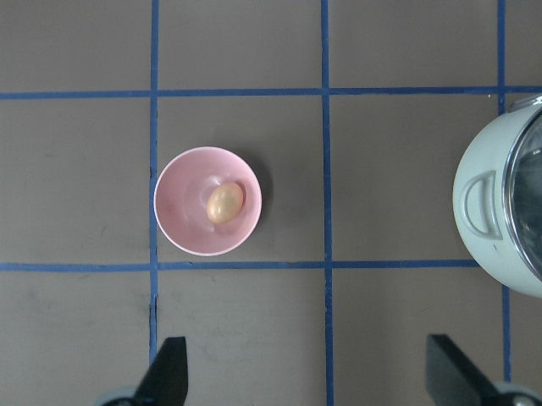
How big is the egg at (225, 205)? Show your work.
Actual size ≈ 4.9 cm
Edges: (225, 183), (225, 222)
Size in pixels = 222 - 183 = 39 px
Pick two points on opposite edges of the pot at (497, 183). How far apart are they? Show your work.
Actual size ≈ 18.5 cm
Edges: (497, 117), (497, 279)
Size in pixels = 279 - 117 = 162 px
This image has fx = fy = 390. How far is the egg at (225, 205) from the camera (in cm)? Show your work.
Distance = focal length · actual size / size in pixels = 390 · 4.9 / 39 = 49.0 cm
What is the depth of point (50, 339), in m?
0.51
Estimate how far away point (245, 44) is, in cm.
52.1
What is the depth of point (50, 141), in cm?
52.8
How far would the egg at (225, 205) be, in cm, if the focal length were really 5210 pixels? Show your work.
Distance = focal length · actual size / size in pixels = 5210 · 4.9 / 39 = 654.6 cm
